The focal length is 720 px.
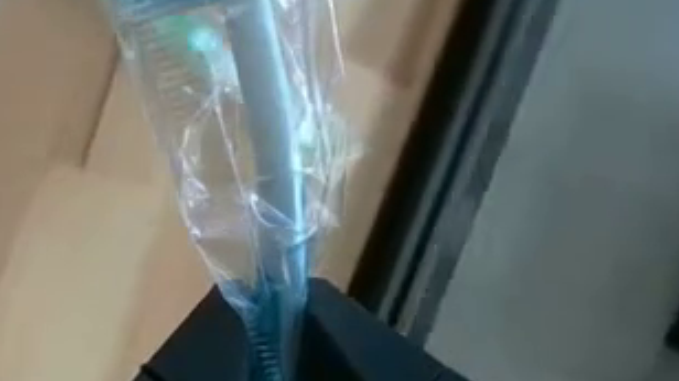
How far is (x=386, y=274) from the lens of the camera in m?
0.30

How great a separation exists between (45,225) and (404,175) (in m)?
0.15

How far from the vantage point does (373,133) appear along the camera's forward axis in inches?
11.36

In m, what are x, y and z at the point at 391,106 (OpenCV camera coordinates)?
(0.019, -0.033, 0.292)

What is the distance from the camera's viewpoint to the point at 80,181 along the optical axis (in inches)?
8.42

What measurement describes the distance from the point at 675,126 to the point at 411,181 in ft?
6.46

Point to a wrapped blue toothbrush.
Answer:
[219, 69]

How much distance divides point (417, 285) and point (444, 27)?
0.10 m

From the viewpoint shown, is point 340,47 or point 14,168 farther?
point 340,47

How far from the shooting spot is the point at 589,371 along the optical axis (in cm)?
217.1

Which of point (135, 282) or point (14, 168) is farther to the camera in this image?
point (135, 282)

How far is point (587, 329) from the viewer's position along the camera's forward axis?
209.6cm

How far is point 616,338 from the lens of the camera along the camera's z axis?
2221mm

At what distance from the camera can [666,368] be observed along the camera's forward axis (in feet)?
8.20

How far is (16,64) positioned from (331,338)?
14.9 cm

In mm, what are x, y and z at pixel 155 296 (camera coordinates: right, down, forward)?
(-63, 36, 241)

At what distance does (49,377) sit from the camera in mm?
222

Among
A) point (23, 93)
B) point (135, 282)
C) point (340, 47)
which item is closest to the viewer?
point (23, 93)
